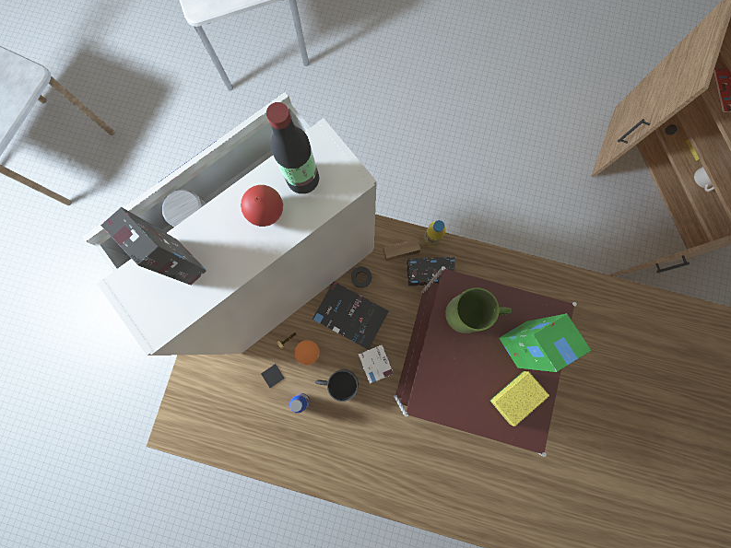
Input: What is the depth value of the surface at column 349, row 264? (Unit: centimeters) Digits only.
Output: 130
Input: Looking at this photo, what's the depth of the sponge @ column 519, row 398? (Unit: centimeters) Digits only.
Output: 89
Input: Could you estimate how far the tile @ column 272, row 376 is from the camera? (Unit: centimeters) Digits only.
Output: 130
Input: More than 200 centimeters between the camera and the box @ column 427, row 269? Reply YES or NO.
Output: NO
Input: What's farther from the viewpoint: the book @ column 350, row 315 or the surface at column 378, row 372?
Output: book @ column 350, row 315
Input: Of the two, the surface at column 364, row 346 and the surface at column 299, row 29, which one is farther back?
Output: surface at column 299, row 29
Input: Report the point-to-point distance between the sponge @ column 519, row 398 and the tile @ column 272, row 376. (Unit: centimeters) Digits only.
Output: 71
